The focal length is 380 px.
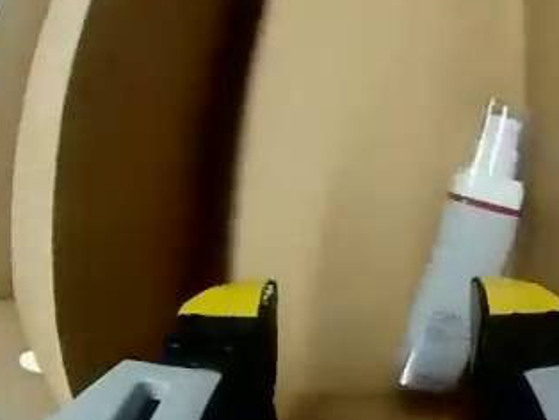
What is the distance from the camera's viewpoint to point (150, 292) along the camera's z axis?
144mm

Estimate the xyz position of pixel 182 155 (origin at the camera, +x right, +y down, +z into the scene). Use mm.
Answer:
(-41, -21, 154)

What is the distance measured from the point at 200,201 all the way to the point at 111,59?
80 mm

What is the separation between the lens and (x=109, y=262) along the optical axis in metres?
0.121

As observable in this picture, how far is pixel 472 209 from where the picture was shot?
0.407 ft

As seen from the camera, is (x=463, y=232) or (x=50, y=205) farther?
(x=463, y=232)

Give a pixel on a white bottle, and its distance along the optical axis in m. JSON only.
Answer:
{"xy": [463, 258], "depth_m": 0.126}

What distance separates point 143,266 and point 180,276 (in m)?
0.026

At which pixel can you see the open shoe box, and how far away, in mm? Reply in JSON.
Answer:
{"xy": [367, 29], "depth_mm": 152}

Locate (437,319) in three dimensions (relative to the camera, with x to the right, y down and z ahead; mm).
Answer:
(57, 44, 132)

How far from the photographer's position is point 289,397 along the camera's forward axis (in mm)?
177

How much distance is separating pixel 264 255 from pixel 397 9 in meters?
0.129

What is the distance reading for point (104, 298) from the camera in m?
0.119

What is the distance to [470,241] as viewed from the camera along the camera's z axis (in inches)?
4.92

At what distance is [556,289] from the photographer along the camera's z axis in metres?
0.098

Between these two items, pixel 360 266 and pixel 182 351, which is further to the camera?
pixel 360 266

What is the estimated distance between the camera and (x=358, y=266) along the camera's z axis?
163 millimetres

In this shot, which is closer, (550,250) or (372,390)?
(550,250)
